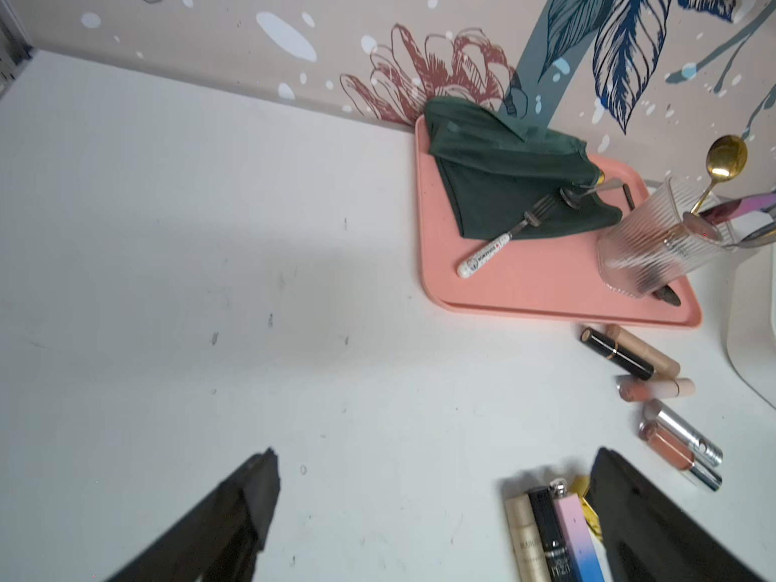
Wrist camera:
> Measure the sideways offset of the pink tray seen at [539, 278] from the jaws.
right by 121 mm
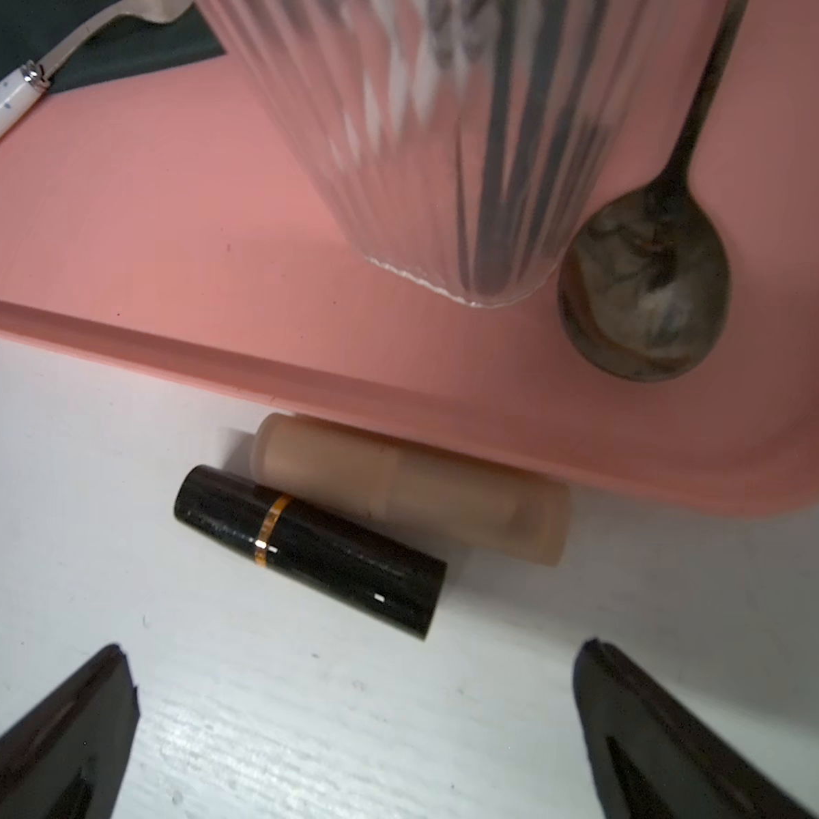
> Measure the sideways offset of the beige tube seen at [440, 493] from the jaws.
right by 21 mm
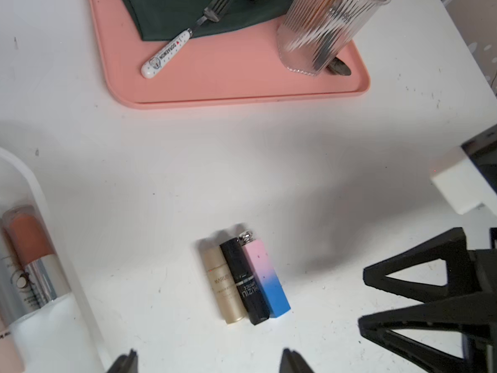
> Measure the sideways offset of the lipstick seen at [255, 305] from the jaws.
right by 41 mm
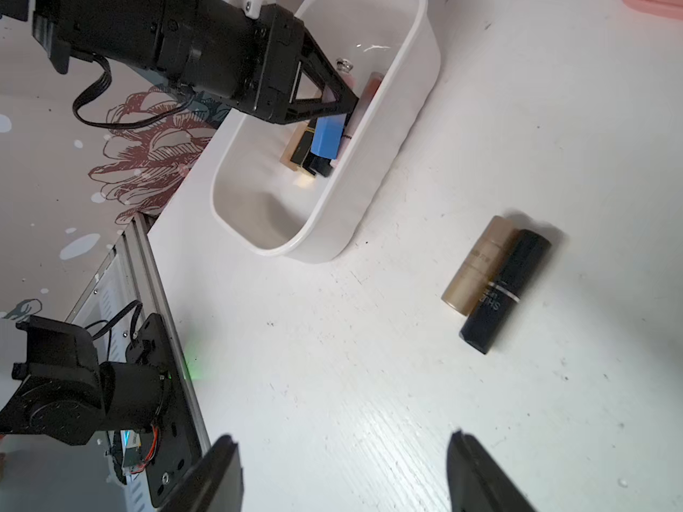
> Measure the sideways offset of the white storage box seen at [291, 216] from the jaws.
left by 56 mm
